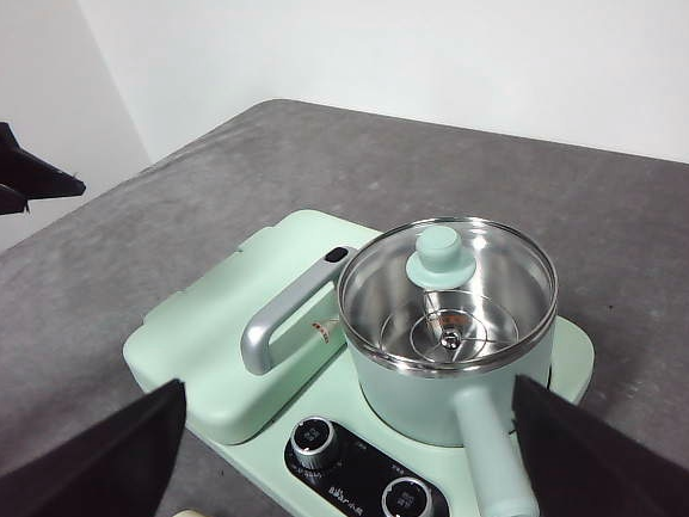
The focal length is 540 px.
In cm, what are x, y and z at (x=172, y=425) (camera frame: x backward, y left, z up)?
(-11.4, 3.6, -3.5)

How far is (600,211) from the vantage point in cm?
64.0

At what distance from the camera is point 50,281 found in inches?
29.41

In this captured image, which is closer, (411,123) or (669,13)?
(669,13)

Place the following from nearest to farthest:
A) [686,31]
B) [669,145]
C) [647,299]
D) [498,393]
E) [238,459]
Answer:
1. [498,393]
2. [238,459]
3. [647,299]
4. [686,31]
5. [669,145]

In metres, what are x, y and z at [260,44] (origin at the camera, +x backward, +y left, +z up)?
(-1.069, 0.164, 0.420)

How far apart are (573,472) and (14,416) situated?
623 millimetres

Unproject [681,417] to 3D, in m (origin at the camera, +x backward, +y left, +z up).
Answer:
(-0.426, -0.268, -0.127)

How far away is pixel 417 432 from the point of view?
15.15 inches

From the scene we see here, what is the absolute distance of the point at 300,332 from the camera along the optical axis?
1.466ft

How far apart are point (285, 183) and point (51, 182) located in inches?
18.98

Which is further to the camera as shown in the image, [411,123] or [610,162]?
[411,123]

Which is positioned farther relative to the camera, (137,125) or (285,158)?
(137,125)

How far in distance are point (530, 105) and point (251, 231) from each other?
439 millimetres

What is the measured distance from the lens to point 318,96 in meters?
1.05

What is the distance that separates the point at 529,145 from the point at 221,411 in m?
0.59

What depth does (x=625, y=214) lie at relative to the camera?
62.7 centimetres

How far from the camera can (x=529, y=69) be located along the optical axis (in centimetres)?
75.1

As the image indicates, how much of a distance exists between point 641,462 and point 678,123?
71.7cm

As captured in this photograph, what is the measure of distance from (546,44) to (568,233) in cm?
27.1

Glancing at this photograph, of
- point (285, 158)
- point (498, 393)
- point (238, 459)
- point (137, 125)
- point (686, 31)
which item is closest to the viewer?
point (498, 393)

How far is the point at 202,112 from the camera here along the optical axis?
1.35m

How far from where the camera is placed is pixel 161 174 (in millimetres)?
945
